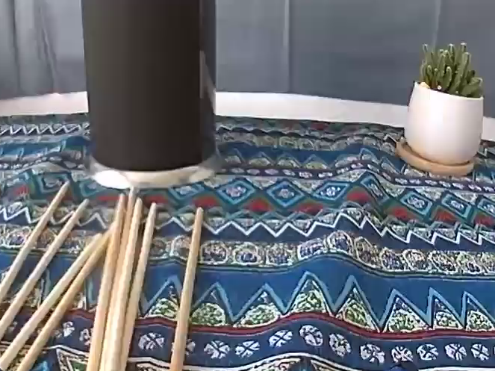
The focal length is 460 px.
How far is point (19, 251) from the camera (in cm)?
27.4
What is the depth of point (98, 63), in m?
0.325
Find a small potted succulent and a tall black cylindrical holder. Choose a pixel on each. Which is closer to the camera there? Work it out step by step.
Small potted succulent: pixel (443, 131), depth ≈ 37.1 cm
Tall black cylindrical holder: pixel (148, 22), depth ≈ 29.9 cm
Compare the depths: 29.9 < 37.1
Answer: tall black cylindrical holder
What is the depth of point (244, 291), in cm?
23.9
